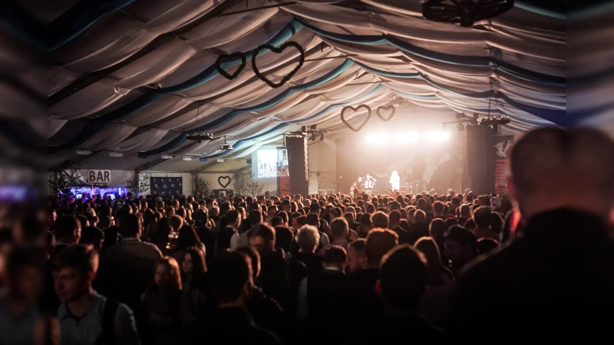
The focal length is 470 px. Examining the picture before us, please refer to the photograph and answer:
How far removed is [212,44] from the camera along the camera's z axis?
869 centimetres

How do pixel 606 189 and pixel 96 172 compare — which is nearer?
pixel 606 189

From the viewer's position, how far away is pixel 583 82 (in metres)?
1.60

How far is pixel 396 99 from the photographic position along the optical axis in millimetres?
21578

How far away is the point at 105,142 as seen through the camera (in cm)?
1384

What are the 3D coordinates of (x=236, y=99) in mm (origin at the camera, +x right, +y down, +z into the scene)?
(-2005, -2093, 13477)

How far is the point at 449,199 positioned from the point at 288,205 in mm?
4839

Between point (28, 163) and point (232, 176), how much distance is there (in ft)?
84.8

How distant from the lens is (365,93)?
17.6 metres

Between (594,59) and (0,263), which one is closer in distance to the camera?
(0,263)

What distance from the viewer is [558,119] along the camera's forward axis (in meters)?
9.90

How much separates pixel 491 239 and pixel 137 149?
48.2 ft

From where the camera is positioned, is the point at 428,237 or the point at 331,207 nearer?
the point at 428,237

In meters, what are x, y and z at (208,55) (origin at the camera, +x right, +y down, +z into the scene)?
(-2.12, -2.53, 10.14)

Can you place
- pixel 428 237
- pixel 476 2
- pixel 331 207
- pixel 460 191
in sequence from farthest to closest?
1. pixel 460 191
2. pixel 331 207
3. pixel 476 2
4. pixel 428 237

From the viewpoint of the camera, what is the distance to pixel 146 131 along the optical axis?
15031mm

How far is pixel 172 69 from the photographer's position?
9672 mm

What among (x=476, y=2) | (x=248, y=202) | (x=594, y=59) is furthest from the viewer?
(x=248, y=202)

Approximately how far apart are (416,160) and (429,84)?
395 inches

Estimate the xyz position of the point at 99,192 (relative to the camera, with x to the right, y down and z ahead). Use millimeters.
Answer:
(-7765, 741, 17656)

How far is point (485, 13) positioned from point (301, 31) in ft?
21.3

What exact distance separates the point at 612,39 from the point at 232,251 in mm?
1750

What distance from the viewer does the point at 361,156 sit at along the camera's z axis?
77.8ft
